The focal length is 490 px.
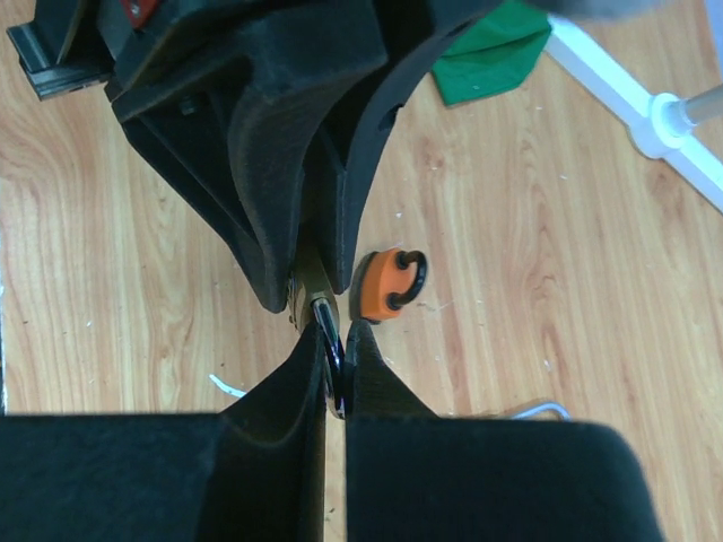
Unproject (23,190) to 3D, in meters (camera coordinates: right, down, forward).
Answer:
(-0.177, -0.042, 0.252)

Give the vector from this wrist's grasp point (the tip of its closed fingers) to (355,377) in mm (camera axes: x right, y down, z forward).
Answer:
(4, 3, -52)

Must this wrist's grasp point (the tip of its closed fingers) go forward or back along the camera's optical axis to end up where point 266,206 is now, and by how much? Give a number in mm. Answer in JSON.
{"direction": "back", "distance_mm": 35}

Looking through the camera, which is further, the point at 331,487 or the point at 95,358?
the point at 95,358

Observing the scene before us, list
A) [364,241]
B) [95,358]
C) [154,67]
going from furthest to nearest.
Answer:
[364,241], [95,358], [154,67]

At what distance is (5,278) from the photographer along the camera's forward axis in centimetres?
24.2

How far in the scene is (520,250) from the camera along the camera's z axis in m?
0.39

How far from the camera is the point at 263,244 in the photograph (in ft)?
0.43

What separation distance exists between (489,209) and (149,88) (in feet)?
1.04

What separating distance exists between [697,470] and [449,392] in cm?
28.0

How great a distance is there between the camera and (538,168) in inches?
16.24

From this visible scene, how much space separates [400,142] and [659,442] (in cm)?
34.4

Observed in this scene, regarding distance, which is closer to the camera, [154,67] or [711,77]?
[154,67]

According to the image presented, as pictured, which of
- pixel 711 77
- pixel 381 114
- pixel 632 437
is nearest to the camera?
pixel 381 114

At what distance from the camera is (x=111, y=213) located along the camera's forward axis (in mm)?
267

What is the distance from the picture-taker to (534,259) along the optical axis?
0.39 metres

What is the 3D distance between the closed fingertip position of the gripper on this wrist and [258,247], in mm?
36

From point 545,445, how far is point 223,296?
10.64 inches

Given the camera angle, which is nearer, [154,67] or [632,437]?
[154,67]

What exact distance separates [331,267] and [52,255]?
0.596 ft

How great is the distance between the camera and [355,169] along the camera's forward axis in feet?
0.41

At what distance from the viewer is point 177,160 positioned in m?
0.14

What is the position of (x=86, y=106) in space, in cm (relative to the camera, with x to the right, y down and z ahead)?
(-15.5, -9.2, 27.1)

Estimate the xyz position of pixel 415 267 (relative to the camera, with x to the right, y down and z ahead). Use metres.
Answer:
(0.032, -0.002, 0.288)

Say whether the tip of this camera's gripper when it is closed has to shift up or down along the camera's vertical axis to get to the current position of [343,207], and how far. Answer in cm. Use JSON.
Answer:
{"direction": "up", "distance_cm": 3.6}

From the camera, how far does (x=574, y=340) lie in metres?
0.40

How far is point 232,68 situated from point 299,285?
0.271ft
